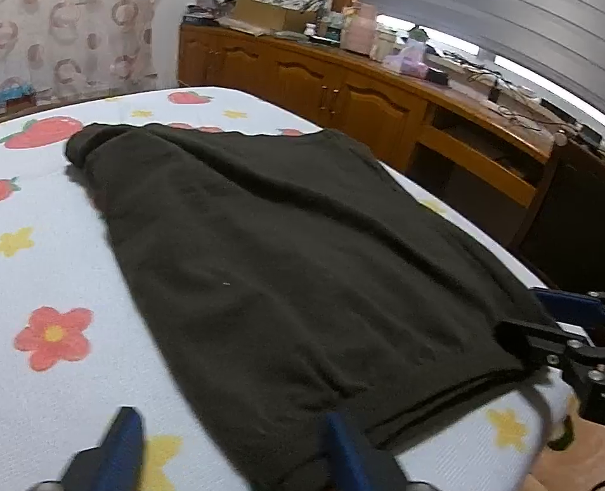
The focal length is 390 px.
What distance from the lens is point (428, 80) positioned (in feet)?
4.543

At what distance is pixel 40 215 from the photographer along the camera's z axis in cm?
19.6

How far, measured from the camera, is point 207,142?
9.14 inches

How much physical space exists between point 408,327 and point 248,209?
3.86 inches

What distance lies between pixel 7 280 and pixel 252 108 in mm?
325

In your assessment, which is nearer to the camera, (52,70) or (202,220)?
(202,220)

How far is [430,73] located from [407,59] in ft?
0.376

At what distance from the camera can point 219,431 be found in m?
0.118

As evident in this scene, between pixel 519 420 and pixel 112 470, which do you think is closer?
pixel 112 470

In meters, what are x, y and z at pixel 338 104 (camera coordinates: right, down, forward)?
(0.150, -0.540, 1.430)

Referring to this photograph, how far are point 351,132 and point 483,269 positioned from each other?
1.294 meters

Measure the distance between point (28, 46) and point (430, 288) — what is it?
6.615 ft

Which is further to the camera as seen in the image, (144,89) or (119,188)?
(144,89)

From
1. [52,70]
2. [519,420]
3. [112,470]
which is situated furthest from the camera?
[52,70]

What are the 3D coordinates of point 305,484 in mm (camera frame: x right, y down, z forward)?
(3, 73, 105)

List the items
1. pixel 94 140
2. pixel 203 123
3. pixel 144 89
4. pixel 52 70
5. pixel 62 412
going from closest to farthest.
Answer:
pixel 62 412, pixel 94 140, pixel 203 123, pixel 52 70, pixel 144 89

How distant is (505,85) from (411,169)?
0.571m

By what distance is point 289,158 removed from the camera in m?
0.256

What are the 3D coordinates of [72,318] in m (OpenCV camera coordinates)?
(-0.097, 0.028, 0.144)

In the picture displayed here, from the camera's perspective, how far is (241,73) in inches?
67.31

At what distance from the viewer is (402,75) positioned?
1.303 m

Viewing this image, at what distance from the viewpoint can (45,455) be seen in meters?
0.095

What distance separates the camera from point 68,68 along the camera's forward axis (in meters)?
1.549
